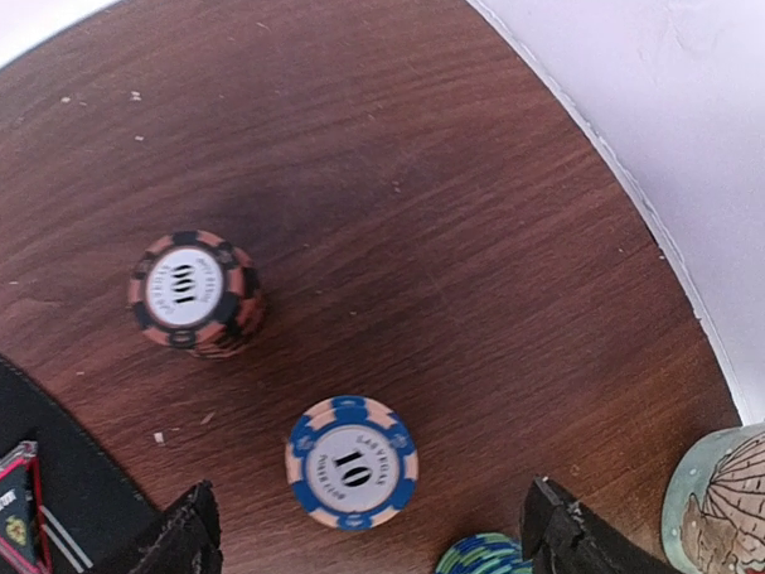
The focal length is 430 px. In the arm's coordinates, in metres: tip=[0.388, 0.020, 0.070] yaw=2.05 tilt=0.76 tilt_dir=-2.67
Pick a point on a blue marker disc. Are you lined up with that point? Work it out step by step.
Blue marker disc: pixel (352, 456)
Spot straight below the gripper: (374, 494)
Gap right in the image ≈ -0.006 m
Gap up in the image ≈ 0.012 m
Image right, in the arm's axes = (cos(yaw), sin(yaw)) = (cos(2.05), sin(2.05)) = (-0.461, 0.887)
Image up, in the arm's axes = (-sin(yaw), cos(yaw)) = (-0.887, -0.461)
Move = gap right * image right + gap up * image up = -0.006 * (-0.461, 0.887) + 0.012 * (-0.887, -0.461) = (-0.008, -0.011) m
Goal = tip + move = (0.388, 0.020) + (-0.008, -0.011) = (0.380, 0.009) m
Length of the move = sqrt((-0.008)^2 + (-0.011)^2) = 0.014 m
Lined up (within 0.02 m)? 0.014 < 0.02, so yes
